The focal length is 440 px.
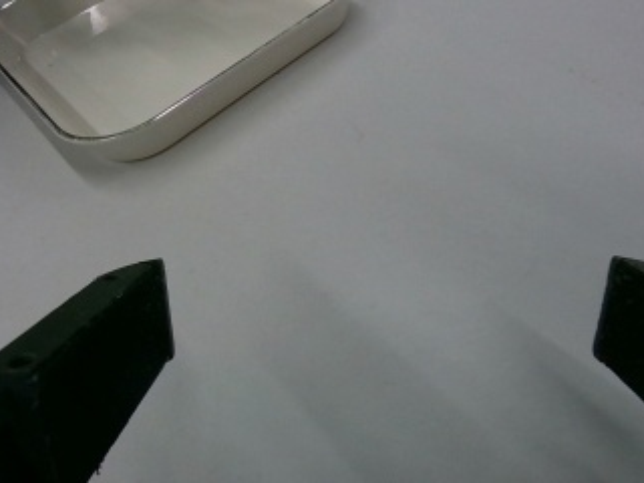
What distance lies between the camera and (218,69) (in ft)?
0.651

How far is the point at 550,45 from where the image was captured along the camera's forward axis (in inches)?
6.88

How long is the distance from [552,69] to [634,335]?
0.421 ft

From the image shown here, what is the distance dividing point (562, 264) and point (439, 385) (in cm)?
5.1

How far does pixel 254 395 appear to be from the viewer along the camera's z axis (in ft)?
0.386

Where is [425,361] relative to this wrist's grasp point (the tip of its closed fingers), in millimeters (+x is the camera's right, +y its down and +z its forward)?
(14, 25, 3)

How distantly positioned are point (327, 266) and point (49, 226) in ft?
0.353

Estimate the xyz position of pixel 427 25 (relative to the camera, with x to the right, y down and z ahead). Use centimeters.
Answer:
(4.8, -9.8, 19.6)

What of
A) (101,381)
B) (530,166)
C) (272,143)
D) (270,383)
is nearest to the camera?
(101,381)

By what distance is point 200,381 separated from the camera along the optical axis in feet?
0.402

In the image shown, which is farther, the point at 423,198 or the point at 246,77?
the point at 246,77

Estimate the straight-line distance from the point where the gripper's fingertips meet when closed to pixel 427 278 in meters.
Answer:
0.024

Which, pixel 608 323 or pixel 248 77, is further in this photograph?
pixel 248 77

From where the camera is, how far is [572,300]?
0.381 ft

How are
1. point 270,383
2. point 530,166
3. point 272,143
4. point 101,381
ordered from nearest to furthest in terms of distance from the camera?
point 101,381 < point 270,383 < point 530,166 < point 272,143

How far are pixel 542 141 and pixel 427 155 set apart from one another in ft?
0.130

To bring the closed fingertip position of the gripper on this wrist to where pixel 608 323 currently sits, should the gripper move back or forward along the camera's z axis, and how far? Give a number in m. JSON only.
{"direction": "back", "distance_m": 0.029}

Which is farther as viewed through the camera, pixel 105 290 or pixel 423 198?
pixel 423 198

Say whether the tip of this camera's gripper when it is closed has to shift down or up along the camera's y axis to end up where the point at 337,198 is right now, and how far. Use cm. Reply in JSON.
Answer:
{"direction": "up", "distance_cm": 2.1}

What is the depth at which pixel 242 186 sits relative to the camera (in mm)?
160

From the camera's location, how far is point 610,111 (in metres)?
0.150

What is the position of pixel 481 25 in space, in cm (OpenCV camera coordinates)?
(7.1, -9.6, 18.9)

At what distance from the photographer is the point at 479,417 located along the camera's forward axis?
0.344 feet

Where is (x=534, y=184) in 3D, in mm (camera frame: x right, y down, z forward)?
(69, -19, 139)

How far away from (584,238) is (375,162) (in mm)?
72

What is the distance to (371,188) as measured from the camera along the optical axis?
15.0 centimetres

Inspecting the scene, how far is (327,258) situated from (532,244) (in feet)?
0.204
